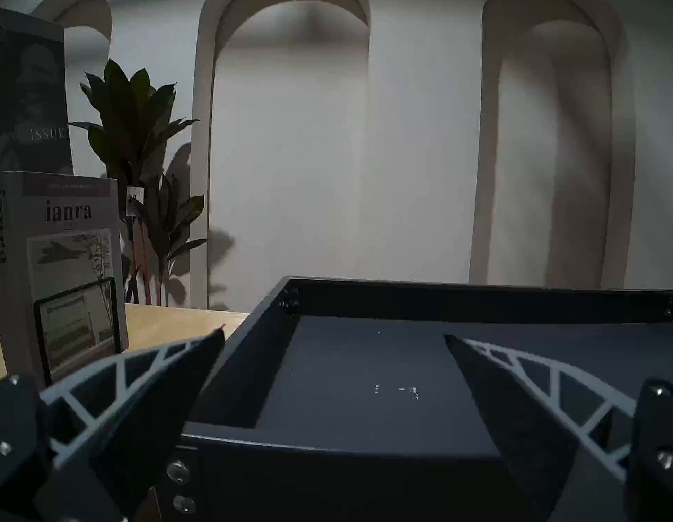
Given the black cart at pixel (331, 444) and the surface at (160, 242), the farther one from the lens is the surface at (160, 242).
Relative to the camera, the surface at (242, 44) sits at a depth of 1.58 meters.
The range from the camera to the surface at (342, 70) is 1.58 meters.
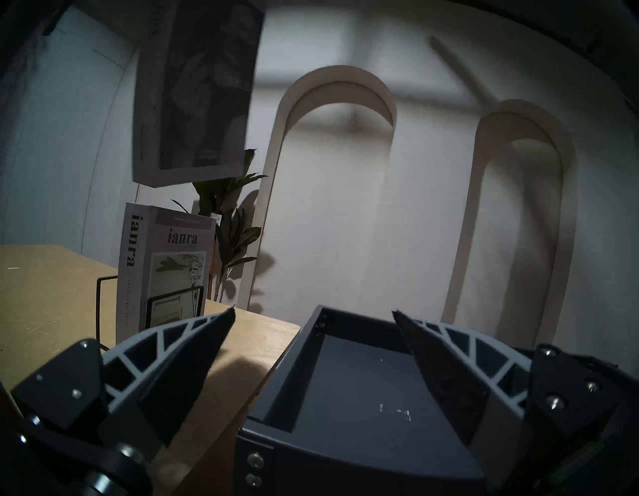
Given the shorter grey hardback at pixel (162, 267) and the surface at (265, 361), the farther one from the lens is the surface at (265, 361).
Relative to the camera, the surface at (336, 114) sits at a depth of 1.71 meters.
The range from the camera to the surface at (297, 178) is 1.76 meters.
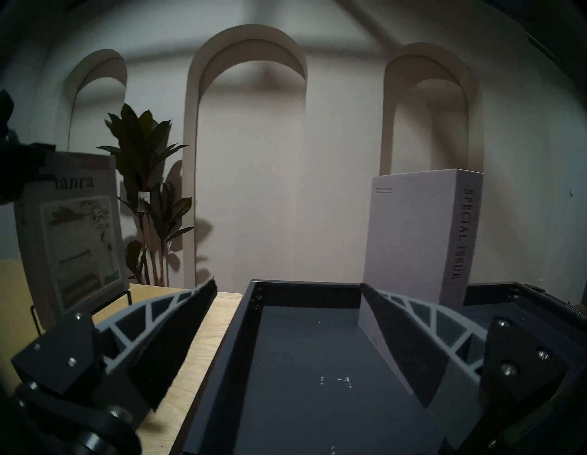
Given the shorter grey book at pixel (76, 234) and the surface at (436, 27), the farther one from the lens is the surface at (436, 27).
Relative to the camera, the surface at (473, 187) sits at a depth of 0.20 meters.
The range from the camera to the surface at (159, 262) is 1.52 meters.
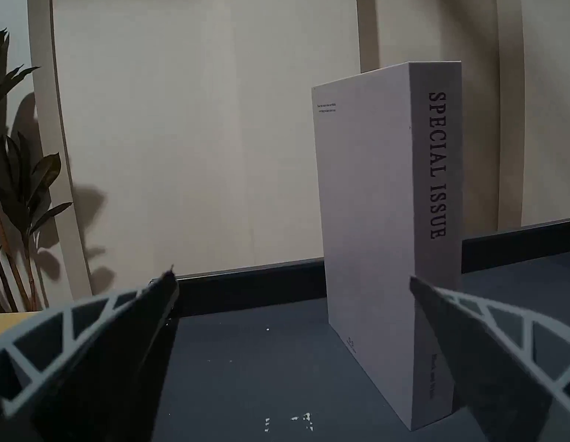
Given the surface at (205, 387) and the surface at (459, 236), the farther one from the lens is the surface at (205, 387).
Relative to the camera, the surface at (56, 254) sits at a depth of 1.46 meters.
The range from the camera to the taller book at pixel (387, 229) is 0.25 meters.
